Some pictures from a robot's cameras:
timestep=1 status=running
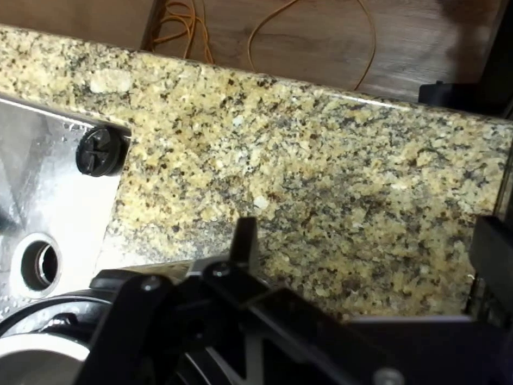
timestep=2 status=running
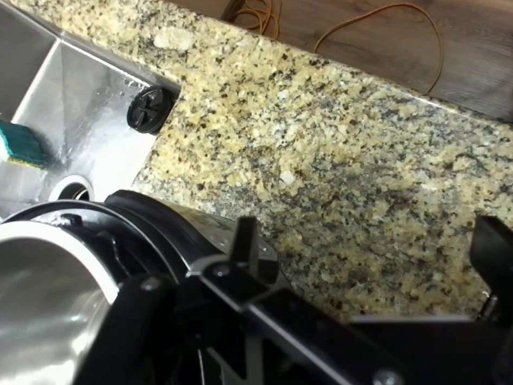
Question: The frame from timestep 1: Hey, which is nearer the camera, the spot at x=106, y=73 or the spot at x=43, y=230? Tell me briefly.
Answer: The spot at x=106, y=73.

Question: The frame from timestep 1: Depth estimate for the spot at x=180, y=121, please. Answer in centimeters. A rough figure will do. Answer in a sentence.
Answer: The camera is 46 cm from the spot at x=180, y=121.

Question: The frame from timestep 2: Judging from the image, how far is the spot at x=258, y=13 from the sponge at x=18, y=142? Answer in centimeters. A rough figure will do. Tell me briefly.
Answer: ~106 cm

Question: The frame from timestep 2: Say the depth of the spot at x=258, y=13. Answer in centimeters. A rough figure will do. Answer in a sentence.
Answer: The depth is 155 cm.

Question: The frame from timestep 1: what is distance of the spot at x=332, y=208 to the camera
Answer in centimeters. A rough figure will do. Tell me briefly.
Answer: 38 cm.

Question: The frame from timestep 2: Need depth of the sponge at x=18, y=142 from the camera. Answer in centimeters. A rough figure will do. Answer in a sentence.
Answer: The depth is 81 cm.

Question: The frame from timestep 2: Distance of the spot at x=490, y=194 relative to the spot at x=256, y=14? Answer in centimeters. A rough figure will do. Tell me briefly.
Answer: About 143 cm apart.

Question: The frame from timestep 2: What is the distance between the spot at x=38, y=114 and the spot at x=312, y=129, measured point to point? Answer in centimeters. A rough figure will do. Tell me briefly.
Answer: Somewhere around 69 cm.

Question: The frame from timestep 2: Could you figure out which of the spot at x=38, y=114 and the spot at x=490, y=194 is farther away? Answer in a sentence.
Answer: That would be the spot at x=38, y=114.

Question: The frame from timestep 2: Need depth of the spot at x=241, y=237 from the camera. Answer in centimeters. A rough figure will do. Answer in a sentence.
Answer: Its depth is about 14 cm.

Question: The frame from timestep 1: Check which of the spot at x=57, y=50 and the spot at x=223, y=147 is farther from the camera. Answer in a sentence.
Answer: It would be the spot at x=57, y=50.

